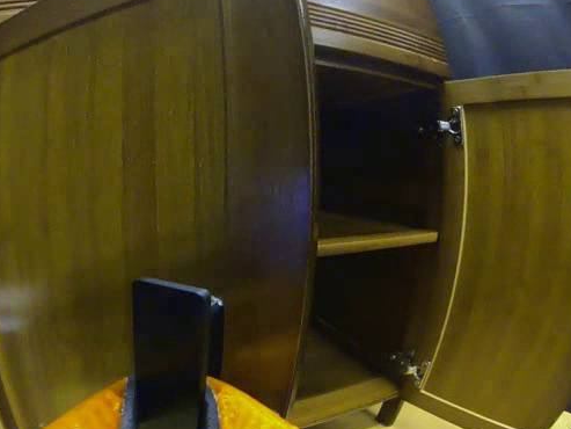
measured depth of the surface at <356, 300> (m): 0.682
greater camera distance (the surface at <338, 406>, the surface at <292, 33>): surface at <338, 406>
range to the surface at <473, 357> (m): 0.438
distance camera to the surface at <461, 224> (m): 0.457
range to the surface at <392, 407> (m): 0.547
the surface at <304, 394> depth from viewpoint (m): 0.534
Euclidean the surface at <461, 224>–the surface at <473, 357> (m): 0.206
